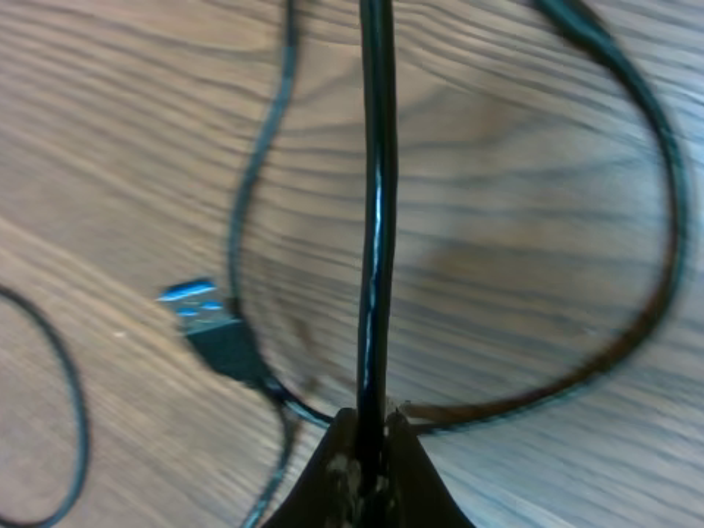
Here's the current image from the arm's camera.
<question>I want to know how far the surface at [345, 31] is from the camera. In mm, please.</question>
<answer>168</answer>
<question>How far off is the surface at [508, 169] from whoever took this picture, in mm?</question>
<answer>152</answer>
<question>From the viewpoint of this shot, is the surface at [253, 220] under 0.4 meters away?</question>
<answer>yes</answer>
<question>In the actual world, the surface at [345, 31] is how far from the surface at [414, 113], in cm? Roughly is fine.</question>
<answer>4</answer>
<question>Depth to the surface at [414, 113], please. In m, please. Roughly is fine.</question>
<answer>0.16</answer>
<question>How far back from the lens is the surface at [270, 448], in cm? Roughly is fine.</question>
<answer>20</answer>
